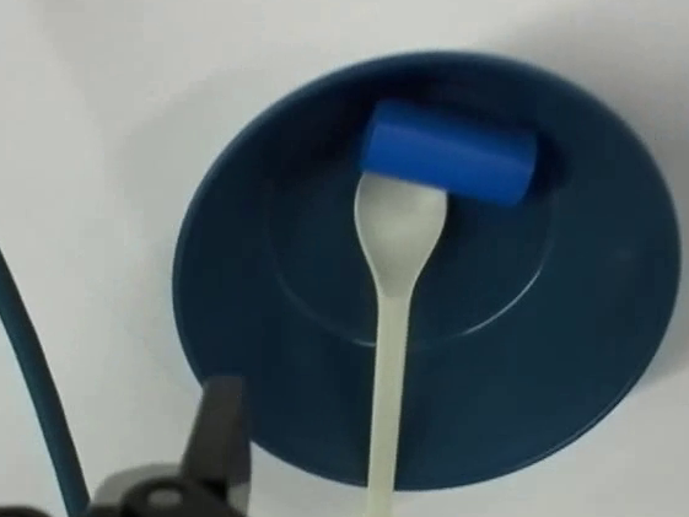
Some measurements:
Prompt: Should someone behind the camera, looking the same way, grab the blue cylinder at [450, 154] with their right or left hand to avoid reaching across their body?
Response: right

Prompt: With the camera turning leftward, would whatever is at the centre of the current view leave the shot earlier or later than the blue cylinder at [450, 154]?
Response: later

